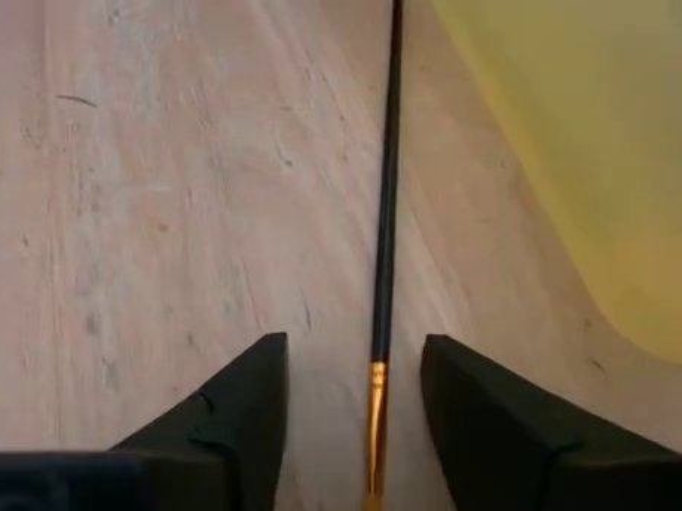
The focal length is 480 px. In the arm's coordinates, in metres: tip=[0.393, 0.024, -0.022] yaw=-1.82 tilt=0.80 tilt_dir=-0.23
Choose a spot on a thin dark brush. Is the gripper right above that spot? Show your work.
Thin dark brush: pixel (385, 223)
Where the gripper would land: (352, 352)
Gap right in the picture ~ 0.007 m
Gap up in the picture ~ 0.022 m
Picture right, in the arm's axes = (cos(yaw), sin(yaw)) = (cos(-1.82), sin(-1.82)) = (-0.247, -0.969)
Picture up, in the arm's axes = (-sin(yaw), cos(yaw)) = (0.969, -0.247)
Move = gap right * picture right + gap up * picture up = 0.007 * (-0.247, -0.969) + 0.022 * (0.969, -0.247) = (0.020, -0.012) m
New position = tip + move = (0.393, 0.024) + (0.020, -0.012) = (0.413, 0.012) m
Distance to move = sqrt(0.020**2 + (-0.012)**2) = 0.023 m
Lined up (within 0.02 m)? 0.023 >= 0.02, so no
